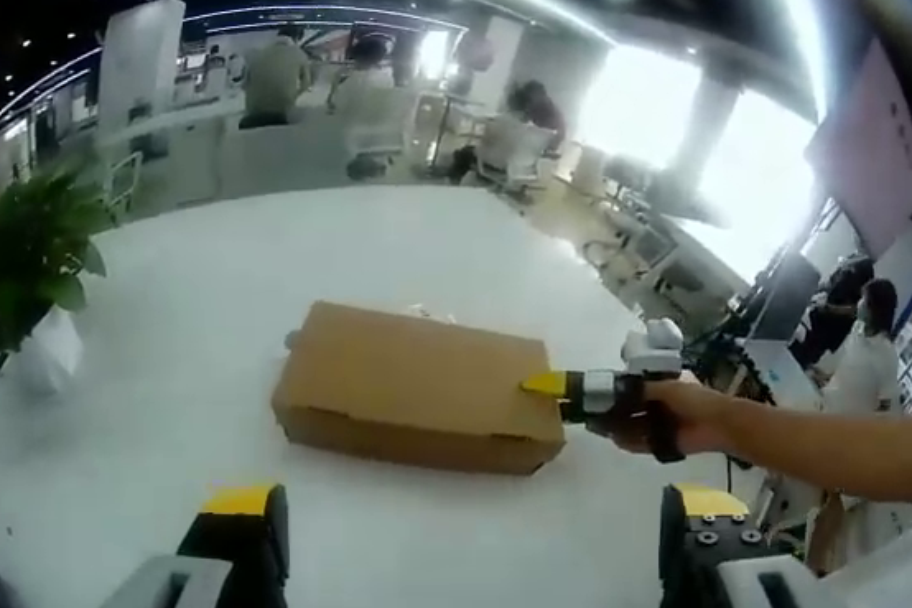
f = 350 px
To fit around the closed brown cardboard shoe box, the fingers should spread 7 inches.
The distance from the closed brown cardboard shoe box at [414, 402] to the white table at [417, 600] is 8 inches.
